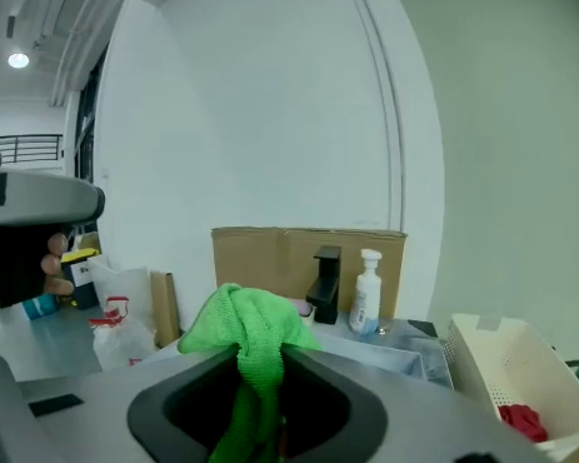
Where along the depth axis is the spot at <256, 367>, counting from the camera?
Answer: 3.3 inches
Distance between the towel at pixel <244, 332> and the spot at <263, 248> please
Answer: 18.8 inches
Please estimate how far the spot at <345, 138> lies from the spot at <244, 145>.
Answer: 12.5 inches
